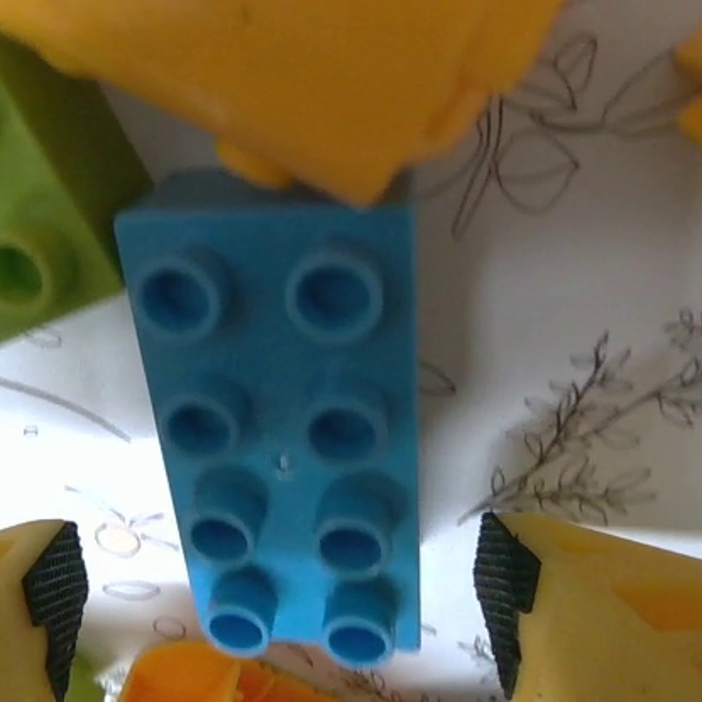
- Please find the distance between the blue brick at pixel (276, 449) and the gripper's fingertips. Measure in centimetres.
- Around 2.3cm to the blue brick at pixel (276, 449).
